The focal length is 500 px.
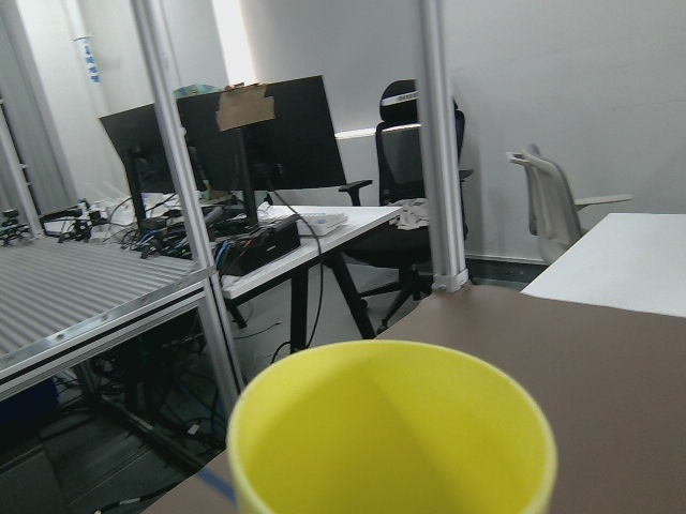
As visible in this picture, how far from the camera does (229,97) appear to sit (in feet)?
4.789

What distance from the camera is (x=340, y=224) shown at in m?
1.521

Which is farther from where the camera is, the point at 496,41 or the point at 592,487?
the point at 496,41

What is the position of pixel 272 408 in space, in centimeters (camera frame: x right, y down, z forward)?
(-2.0, 4.2, 13.9)

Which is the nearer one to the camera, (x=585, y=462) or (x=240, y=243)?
(x=585, y=462)

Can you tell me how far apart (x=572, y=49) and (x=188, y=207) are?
80.22 inches

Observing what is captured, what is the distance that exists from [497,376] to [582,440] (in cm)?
28.8

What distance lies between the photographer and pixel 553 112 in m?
2.424

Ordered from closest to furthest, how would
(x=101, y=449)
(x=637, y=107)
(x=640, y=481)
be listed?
1. (x=640, y=481)
2. (x=101, y=449)
3. (x=637, y=107)

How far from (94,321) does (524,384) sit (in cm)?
78.0

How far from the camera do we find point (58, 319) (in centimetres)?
94.4

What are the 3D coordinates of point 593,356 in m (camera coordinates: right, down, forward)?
(0.236, 0.091, 0.472)

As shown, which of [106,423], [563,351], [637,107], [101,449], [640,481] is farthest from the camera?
[637,107]

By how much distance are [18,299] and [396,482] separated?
1.217 m

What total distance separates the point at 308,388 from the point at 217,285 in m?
0.999

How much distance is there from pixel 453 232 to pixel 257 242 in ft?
2.351

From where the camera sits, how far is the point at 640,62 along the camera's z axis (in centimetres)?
212.0

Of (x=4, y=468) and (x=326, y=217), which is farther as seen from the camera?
(x=326, y=217)

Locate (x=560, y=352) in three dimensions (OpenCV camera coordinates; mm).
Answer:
(212, 91, 487)

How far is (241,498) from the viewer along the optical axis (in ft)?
0.374

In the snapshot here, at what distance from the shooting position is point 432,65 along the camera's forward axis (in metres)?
0.575

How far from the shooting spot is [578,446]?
14.52 inches

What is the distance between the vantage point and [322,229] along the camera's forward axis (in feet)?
4.697
